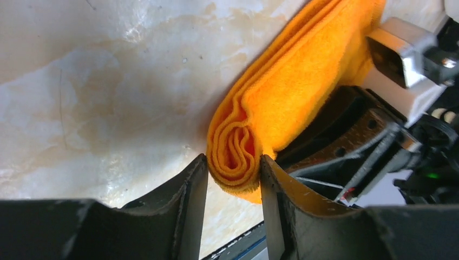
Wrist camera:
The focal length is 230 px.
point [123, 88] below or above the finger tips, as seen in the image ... Above.
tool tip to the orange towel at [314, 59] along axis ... 64 mm.
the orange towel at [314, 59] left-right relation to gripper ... Right.
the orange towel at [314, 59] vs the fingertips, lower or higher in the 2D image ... Higher.
